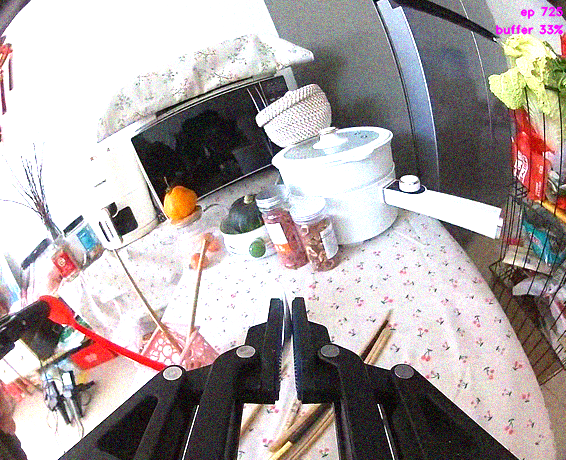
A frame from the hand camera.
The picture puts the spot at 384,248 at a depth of 399 millimetres.
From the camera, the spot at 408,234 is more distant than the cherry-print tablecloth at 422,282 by 96 millimetres.
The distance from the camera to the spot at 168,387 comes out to 53 millimetres.
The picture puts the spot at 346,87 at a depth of 611 millimetres.
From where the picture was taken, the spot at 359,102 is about 602 millimetres away.
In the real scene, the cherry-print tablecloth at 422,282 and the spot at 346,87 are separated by 597 millimetres, point to point.
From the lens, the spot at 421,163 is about 513 millimetres away.
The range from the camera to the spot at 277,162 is 419 millimetres.
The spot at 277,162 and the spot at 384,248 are 248 millimetres apart.
